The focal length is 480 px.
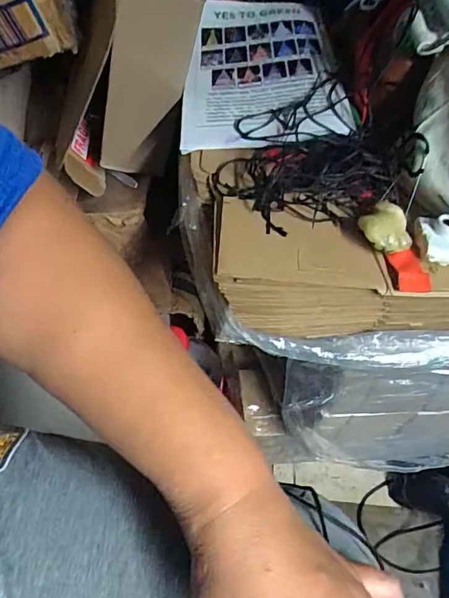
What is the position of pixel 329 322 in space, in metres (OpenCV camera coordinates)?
(0.081, 0.018, 0.370)

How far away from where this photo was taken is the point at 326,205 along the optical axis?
0.397 meters

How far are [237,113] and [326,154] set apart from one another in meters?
0.102

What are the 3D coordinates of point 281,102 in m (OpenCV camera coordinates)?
(0.053, -0.182, 0.444)

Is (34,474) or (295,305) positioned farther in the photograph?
(295,305)

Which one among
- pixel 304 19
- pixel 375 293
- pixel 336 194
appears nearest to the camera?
pixel 375 293

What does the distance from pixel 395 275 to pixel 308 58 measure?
0.271 m

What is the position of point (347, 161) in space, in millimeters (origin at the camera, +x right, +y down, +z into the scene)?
(99, -111, 387)

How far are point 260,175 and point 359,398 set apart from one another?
8.39 inches

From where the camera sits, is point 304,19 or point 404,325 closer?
point 404,325

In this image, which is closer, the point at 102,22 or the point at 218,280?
the point at 218,280

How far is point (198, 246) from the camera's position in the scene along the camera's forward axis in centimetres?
40.0

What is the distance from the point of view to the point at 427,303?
0.364 m

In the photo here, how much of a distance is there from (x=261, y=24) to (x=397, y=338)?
1.295ft

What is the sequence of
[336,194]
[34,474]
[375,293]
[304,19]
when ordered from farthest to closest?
1. [304,19]
2. [336,194]
3. [375,293]
4. [34,474]

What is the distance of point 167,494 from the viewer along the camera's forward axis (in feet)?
0.725

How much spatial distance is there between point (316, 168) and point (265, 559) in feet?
0.966

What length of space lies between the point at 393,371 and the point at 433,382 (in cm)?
4.8

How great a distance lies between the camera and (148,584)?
0.244m

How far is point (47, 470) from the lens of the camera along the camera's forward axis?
282mm

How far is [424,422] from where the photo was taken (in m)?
0.478

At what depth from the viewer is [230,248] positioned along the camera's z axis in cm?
38.0

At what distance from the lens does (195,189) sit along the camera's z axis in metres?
0.429
